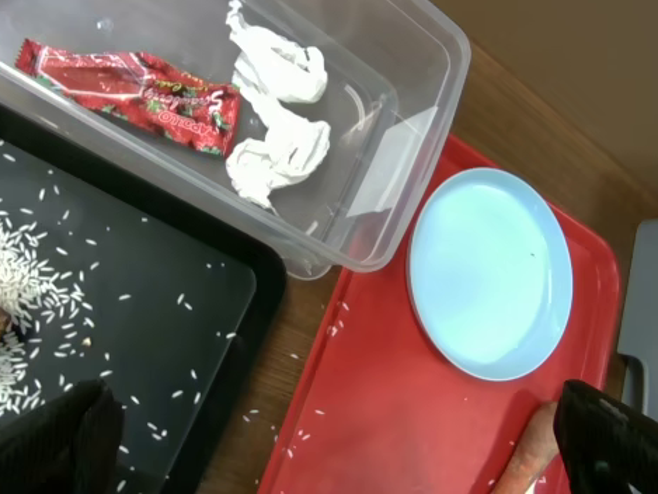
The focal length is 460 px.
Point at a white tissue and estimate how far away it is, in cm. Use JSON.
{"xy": [284, 66], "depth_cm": 32.1}
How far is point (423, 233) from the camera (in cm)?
39.0
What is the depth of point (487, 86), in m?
0.452
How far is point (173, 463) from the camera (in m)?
0.290
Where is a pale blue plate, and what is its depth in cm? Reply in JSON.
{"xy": [488, 250], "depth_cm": 41.8}
